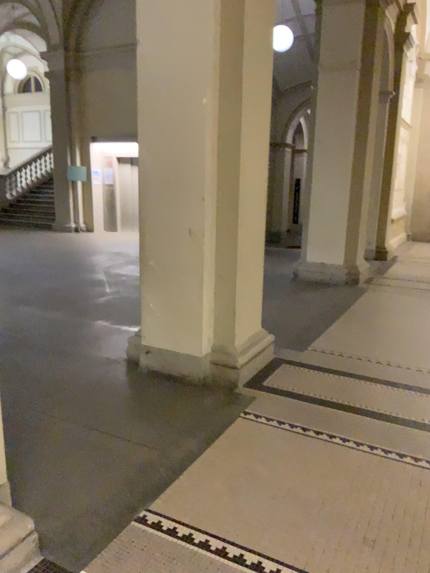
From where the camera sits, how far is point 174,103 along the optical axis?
10.8 feet

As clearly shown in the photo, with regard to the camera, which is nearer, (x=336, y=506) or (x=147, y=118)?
(x=336, y=506)

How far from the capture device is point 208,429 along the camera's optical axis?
296 centimetres

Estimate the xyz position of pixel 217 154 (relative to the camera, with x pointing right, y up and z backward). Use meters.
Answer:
(0.01, 0.94, -3.44)

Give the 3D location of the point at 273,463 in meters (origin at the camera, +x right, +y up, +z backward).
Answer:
(0.31, -0.97, -2.60)

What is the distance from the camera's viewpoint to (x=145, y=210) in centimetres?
360

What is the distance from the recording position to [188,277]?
3539mm

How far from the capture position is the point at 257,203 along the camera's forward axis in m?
3.67

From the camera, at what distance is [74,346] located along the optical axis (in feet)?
14.1

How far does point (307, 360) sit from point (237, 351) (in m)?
0.70

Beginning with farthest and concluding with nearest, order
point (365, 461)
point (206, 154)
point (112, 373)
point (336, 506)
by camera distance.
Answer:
point (112, 373)
point (206, 154)
point (365, 461)
point (336, 506)

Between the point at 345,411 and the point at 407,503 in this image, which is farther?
the point at 345,411

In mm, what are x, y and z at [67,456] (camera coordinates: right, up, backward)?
(-820, -948, -2646)

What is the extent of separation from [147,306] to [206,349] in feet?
1.90

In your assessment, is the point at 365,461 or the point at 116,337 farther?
the point at 116,337

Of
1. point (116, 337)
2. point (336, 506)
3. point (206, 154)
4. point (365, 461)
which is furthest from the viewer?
point (116, 337)

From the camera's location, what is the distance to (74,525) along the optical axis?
2104mm

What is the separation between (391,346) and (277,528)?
266 centimetres

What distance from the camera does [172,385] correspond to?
143 inches

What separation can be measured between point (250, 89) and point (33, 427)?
2.68 meters

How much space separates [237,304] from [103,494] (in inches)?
72.7

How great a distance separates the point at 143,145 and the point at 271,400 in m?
2.05

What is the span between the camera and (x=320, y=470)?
8.35 feet
